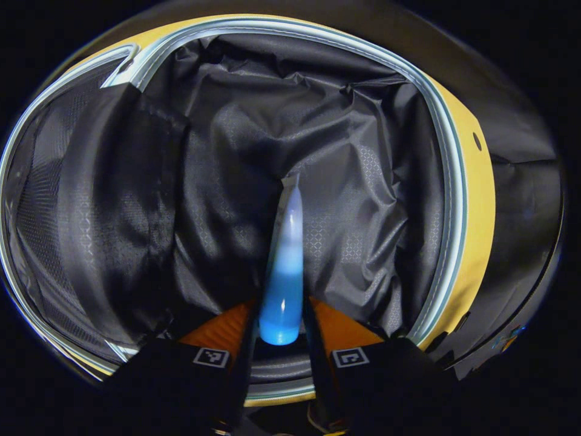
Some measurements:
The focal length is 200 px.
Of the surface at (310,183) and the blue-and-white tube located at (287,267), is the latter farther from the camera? no
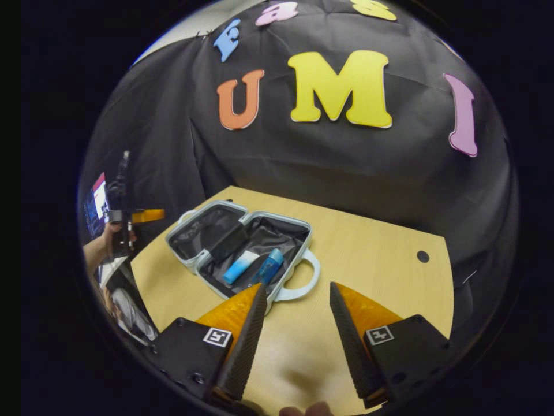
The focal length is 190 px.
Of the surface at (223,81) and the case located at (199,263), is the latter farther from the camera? no
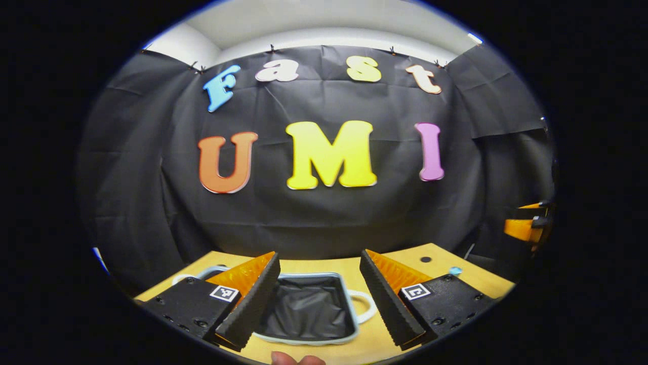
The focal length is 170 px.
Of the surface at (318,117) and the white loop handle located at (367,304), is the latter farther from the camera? no
